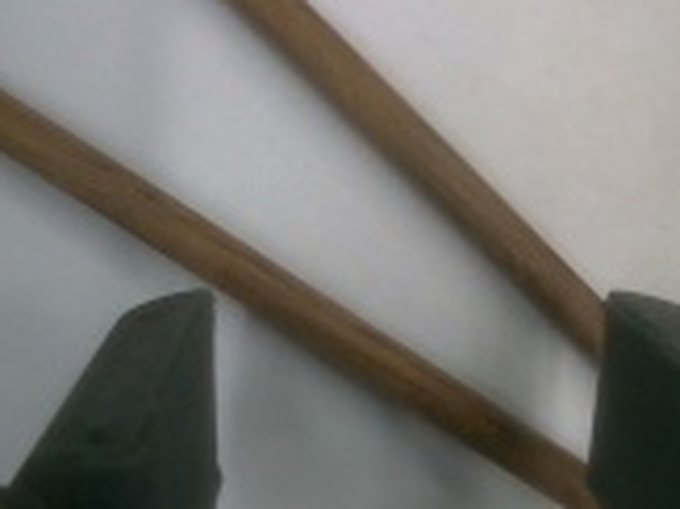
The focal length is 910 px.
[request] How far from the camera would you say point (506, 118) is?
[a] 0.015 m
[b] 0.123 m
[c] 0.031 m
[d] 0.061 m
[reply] b
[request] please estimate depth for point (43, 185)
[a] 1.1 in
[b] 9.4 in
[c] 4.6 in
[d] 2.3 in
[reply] c
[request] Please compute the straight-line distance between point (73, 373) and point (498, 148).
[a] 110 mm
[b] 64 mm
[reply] b
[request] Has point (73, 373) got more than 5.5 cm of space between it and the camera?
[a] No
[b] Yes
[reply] b
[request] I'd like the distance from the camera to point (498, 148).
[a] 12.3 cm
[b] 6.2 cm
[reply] a
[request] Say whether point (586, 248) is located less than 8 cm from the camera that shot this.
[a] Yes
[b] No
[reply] b
